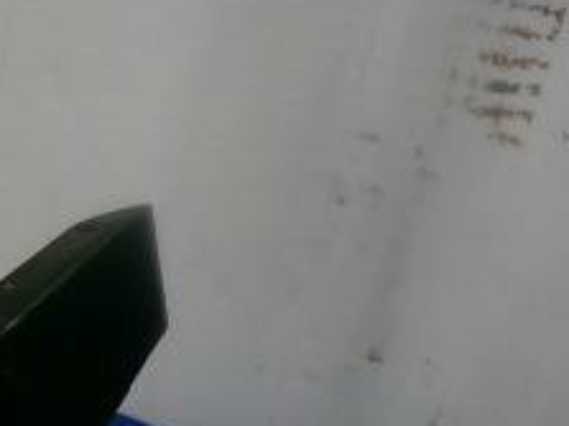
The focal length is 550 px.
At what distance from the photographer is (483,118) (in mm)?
231

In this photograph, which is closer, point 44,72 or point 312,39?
point 312,39

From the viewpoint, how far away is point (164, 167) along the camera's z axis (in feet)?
0.913

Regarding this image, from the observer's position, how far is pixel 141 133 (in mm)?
280

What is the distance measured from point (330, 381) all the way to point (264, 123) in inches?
5.01

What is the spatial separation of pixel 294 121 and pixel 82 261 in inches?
7.34

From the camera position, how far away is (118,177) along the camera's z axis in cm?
28.7

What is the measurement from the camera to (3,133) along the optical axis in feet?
0.995

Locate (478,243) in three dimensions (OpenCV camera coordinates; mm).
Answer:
(87, 14, 238)

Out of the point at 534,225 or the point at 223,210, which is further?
the point at 223,210

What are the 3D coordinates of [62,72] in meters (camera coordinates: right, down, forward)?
(-0.109, -0.070, 0.288)

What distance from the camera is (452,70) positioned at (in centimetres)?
23.2

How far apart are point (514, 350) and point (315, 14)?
0.176 meters

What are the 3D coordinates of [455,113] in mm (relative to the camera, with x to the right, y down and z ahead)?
(75, -44, 234)

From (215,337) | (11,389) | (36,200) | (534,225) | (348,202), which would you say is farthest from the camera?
(36,200)

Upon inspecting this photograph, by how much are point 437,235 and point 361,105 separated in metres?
0.068

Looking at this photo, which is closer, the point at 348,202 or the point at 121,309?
the point at 121,309

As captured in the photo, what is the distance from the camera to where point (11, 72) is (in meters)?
0.297

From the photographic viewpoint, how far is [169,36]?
0.269 metres

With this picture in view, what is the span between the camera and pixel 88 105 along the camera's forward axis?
0.940 feet

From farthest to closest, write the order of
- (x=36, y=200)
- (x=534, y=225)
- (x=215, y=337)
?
(x=36, y=200)
(x=215, y=337)
(x=534, y=225)

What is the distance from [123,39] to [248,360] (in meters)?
0.168
